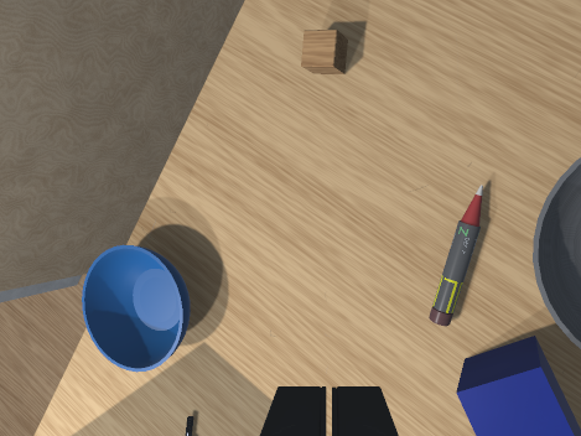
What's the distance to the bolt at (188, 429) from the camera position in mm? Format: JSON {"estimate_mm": 430}
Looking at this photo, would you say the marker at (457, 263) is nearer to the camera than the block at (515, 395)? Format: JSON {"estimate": false}
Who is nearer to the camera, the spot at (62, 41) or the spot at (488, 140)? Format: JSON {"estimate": "spot at (488, 140)"}
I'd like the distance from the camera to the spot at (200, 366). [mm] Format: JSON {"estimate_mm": 430}
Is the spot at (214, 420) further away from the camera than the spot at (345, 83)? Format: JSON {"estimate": true}
